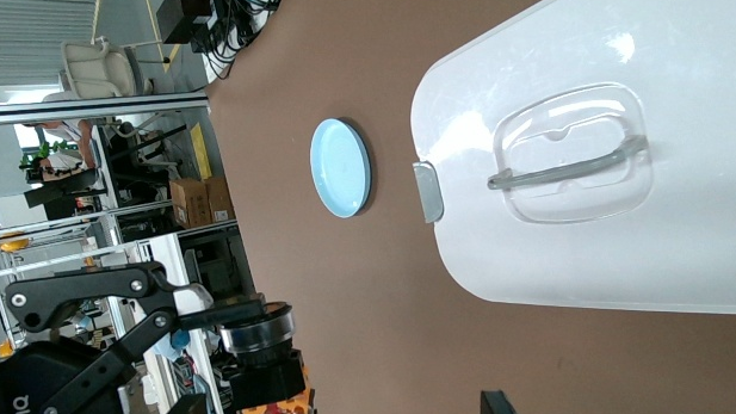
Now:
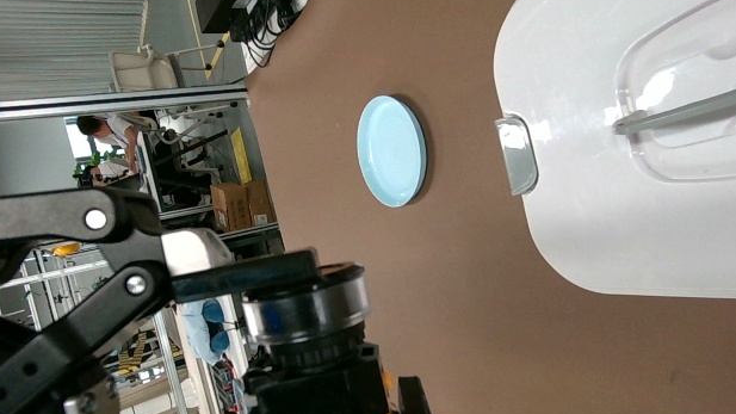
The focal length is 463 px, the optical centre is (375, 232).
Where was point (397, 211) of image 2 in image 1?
[346, 221]
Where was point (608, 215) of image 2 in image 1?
[491, 243]
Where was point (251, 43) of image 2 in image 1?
[211, 55]
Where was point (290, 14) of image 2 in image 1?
[249, 34]
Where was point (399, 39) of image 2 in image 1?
[346, 70]
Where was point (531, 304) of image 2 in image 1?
[456, 305]
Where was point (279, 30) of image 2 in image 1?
[239, 46]
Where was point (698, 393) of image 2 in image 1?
[576, 376]
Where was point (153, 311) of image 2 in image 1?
[163, 332]
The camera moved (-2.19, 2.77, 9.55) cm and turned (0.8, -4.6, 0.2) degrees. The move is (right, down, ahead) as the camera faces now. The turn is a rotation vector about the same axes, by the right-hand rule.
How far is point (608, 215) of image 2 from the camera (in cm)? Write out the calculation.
Same point in image 1: (491, 243)
Lens distortion: small
With the camera's turn undone = (491, 243) rotated by (-0.8, 4.6, -0.2) degrees = (532, 249)
Disparity in x = 532 - 608 = -76 px
Pixels from centre = 532 - 375 = 157 px
Depth = (focal length × move right - pixels from centre × move ahead) / disparity = (463 × (-2.19) - 157 × 9.55) / (-76) = (-1013.97 - 1499.35) / (-76) = -2513.32 / (-76) = 33.1 cm
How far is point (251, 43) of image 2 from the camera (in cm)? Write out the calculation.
Same point in image 1: (211, 55)
Lens distortion: small
With the camera's turn undone = (211, 55) rotated by (-0.8, 4.6, -0.2) degrees = (252, 67)
Disparity in y = 67 - 43 = 24 px
Pixels from centre = 67 - 232 = -165 px
Depth = (focal length × move down - pixels from centre × move ahead) / disparity = (463 × 2.77 - (-165) × 9.55) / 24 = (1282.51 - (-1575.75)) / 24 = 2858.26 / 24 = 119.1 cm
